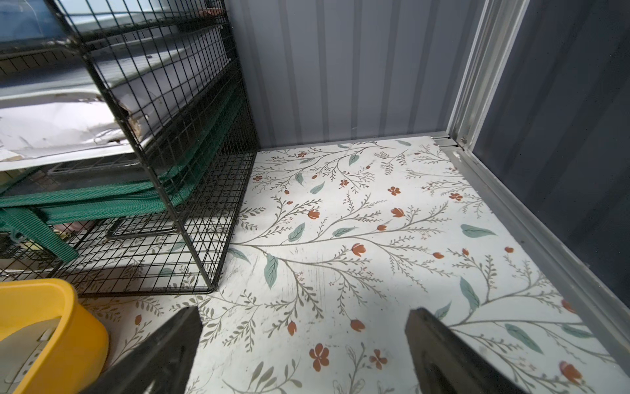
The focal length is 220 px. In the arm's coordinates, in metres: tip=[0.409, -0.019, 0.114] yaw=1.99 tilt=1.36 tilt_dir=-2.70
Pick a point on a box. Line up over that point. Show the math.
Box: pixel (78, 327)
Going straight down, the gripper lands at: (322, 390)
Gap right in the image ~ -0.183 m
Gap up in the image ~ 0.028 m
Image right, in the arm's axes = (cos(yaw), sin(yaw)) = (cos(1.99), sin(1.99)) = (-0.407, 0.913)
Image up, in the arm's axes = (-sin(yaw), cos(yaw)) = (-0.913, -0.407)
Move = gap right * image right + gap up * image up = -0.183 * (-0.407, 0.913) + 0.028 * (-0.913, -0.407) = (0.049, -0.178) m
New position = tip + move = (0.409, -0.019) + (0.049, -0.178) = (0.458, -0.197) m
Length of the move = sqrt(0.049**2 + (-0.178)**2) = 0.185 m
Lined up to begin with (within 0.02 m)? 0.185 >= 0.02, so no
